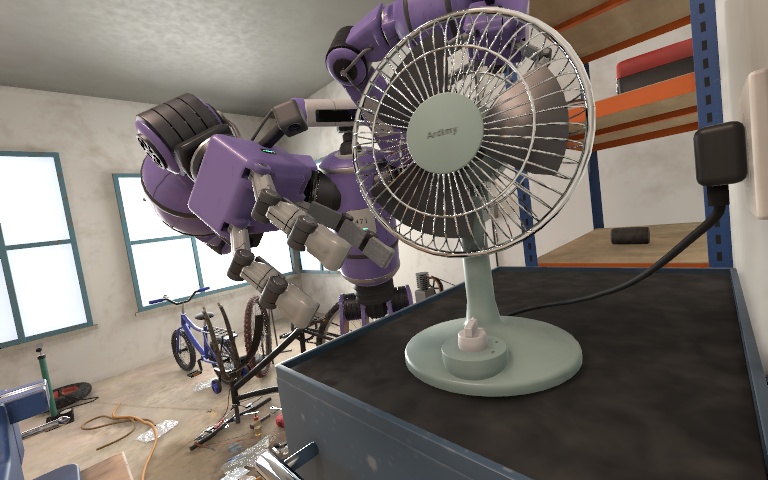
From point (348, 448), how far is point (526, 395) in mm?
192

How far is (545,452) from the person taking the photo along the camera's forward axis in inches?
9.64

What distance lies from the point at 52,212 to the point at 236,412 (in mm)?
2605

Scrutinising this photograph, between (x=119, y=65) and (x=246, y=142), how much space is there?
11.331ft

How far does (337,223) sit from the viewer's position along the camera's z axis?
36.5 centimetres

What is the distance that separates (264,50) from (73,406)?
328.6 cm

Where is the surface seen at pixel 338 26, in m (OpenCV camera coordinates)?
(-0.361, -1.694, 2.608)

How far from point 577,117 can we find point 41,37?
11.022 feet

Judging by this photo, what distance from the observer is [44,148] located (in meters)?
2.936

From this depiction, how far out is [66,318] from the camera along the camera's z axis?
2.971 metres

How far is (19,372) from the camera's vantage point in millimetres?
2765

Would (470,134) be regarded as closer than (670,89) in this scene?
Yes

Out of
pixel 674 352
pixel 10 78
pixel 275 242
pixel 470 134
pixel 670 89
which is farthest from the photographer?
pixel 275 242

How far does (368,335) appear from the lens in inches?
21.48

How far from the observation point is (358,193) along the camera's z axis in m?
0.979

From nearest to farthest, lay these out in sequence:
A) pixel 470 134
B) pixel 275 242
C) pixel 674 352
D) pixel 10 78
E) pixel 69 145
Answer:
pixel 470 134 < pixel 674 352 < pixel 10 78 < pixel 69 145 < pixel 275 242

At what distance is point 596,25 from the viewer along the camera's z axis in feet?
4.276

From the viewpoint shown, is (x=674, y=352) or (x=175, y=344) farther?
(x=175, y=344)

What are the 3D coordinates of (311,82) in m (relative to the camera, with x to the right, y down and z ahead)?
(-0.782, -1.699, 3.544)

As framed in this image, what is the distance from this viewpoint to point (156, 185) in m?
0.395

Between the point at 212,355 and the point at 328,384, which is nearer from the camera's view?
the point at 328,384

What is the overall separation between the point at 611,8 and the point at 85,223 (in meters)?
4.161

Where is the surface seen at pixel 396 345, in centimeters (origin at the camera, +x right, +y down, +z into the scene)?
(1.9, 15.6, 48.7)
